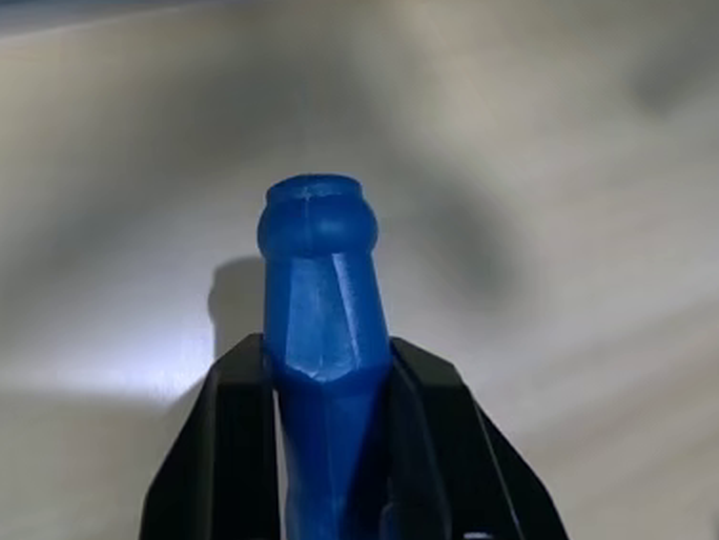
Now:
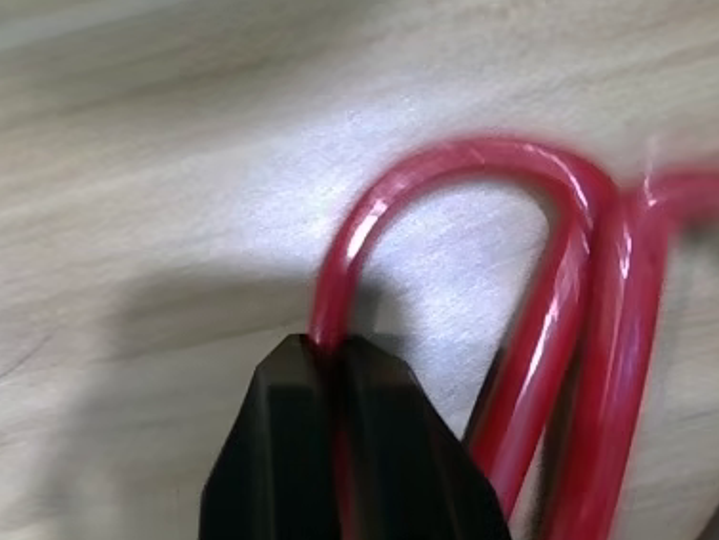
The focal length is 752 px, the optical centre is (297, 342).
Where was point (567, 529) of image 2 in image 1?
out of view
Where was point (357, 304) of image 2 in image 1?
out of view
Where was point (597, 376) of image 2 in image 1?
out of view
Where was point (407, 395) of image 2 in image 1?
on the gripper
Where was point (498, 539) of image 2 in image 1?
on the gripper
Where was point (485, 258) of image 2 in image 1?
out of view
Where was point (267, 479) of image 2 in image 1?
on the gripper
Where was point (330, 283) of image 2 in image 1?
out of view
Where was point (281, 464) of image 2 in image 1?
on the gripper
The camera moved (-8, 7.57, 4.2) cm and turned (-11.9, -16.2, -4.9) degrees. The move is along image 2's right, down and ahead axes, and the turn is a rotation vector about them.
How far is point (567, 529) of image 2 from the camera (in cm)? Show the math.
In image 1: out of view, so can't triangulate
Depth ≈ 13.7 cm
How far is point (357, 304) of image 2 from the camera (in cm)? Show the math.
In image 1: out of view, so can't triangulate
Depth ≈ 14.3 cm
